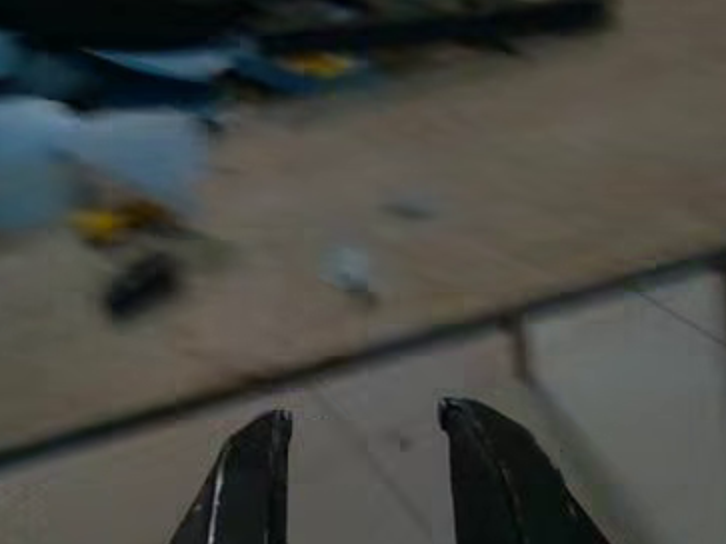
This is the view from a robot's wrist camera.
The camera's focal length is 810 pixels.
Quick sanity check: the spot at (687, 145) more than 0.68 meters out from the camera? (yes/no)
no
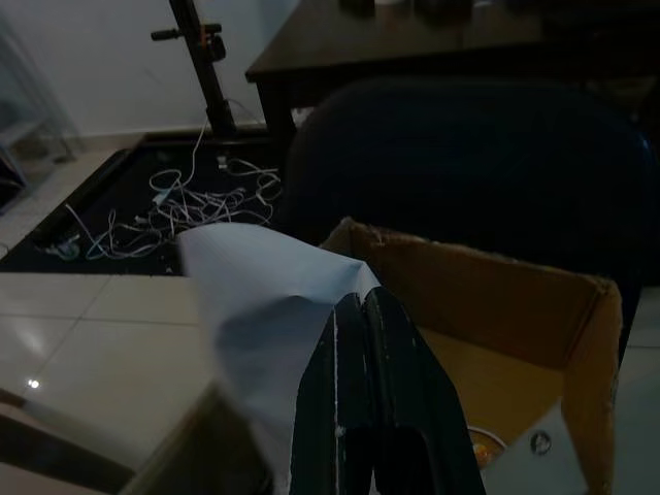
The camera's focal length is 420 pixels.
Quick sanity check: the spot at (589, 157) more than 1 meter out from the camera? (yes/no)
no
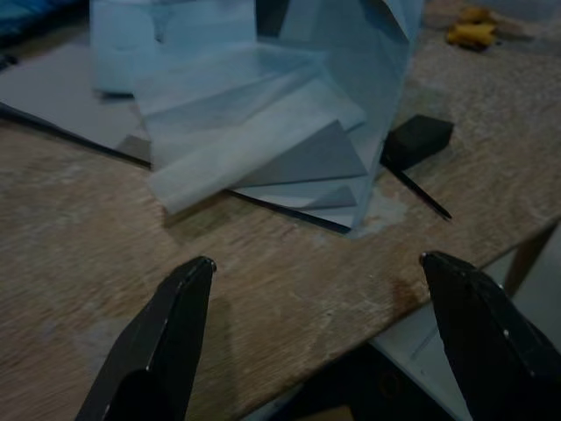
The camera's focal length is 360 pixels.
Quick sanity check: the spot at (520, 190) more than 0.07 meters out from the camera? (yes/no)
yes
